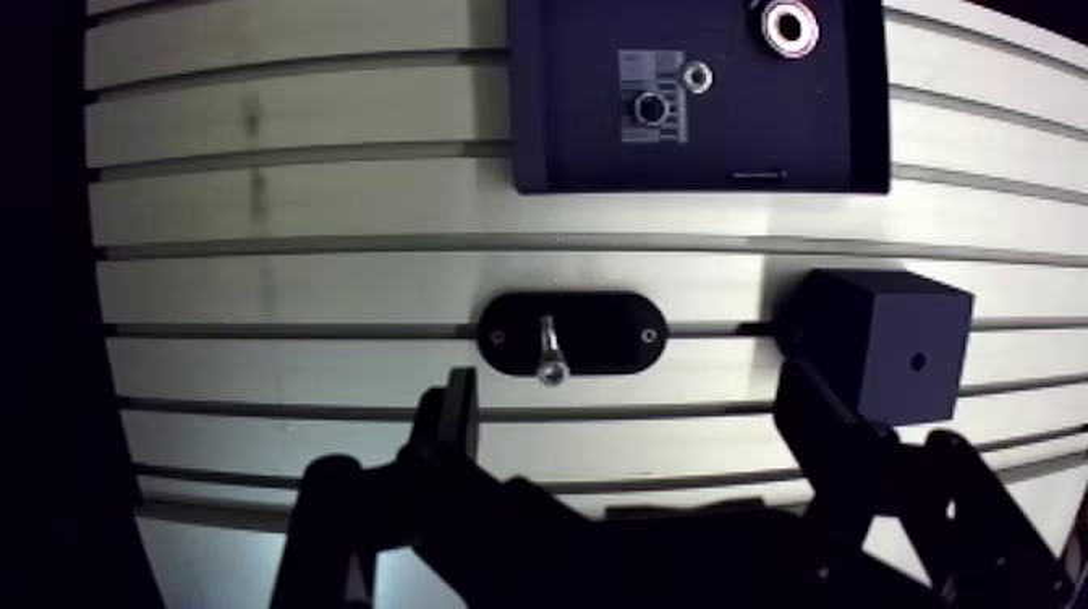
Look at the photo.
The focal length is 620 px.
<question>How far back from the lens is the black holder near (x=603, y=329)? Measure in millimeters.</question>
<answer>~332 millimeters</answer>
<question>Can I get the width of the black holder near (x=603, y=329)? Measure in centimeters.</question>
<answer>~4.5 centimeters</answer>
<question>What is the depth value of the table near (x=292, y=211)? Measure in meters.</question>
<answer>~0.324 meters</answer>
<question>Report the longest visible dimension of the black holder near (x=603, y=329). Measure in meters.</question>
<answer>~0.105 meters</answer>
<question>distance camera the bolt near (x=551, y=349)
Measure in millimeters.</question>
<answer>~302 millimeters</answer>
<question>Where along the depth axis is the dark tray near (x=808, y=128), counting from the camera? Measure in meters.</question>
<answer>~0.314 meters</answer>
